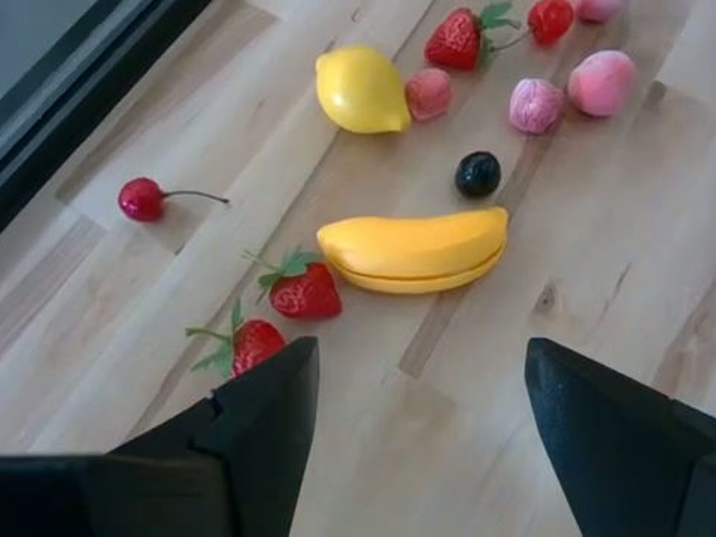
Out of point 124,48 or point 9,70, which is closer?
point 124,48

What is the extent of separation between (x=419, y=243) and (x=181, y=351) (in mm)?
132

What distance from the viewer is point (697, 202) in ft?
0.817

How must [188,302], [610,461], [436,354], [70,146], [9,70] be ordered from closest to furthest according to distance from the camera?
[610,461] < [436,354] < [188,302] < [70,146] < [9,70]

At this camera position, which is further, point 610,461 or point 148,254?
point 148,254

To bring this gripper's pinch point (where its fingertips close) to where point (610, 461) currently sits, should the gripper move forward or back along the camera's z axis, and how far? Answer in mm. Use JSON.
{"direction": "back", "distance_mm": 37}

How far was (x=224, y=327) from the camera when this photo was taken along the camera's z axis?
0.250 metres

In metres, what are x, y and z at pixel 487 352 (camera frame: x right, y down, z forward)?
(0.063, 0.041, 0.234)

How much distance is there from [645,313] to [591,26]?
182 mm

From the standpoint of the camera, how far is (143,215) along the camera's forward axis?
10.36 inches

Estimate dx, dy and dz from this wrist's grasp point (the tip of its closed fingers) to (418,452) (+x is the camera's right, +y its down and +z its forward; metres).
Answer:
(0.013, 0.065, 0.113)

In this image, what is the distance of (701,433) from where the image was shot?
6.1 centimetres

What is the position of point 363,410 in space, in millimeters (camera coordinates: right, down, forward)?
(3, 68, 230)

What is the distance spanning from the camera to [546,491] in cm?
21.1

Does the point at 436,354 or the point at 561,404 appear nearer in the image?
the point at 561,404

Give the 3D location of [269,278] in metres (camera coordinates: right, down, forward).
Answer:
(-0.040, 0.004, 0.221)

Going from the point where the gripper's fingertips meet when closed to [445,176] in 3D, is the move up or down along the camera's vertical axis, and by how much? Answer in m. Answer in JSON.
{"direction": "up", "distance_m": 0.071}

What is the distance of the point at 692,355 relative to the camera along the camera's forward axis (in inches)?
8.81

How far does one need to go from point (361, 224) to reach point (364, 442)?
0.103m

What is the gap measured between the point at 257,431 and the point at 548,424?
0.057 meters

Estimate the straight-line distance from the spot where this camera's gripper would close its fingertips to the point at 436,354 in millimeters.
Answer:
131

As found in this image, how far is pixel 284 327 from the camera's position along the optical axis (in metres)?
0.246

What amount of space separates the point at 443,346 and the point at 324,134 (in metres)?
0.139

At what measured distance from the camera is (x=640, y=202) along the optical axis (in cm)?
25.2

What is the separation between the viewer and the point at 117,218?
276 mm

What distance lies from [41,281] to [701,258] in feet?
1.148

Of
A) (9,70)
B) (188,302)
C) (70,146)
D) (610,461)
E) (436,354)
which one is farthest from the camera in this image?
(9,70)
